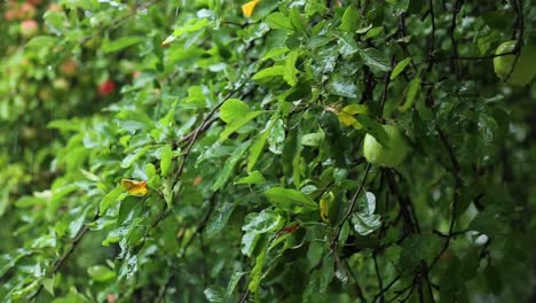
Input: Longest side of the green leaf located at <260, 144> — how long? (in m) Digits only.
Output: 0.09
Input: Would you mind estimating how wide the ripe apple in background located at <386, 152> is? (in m) Digits only.
Output: 0.06
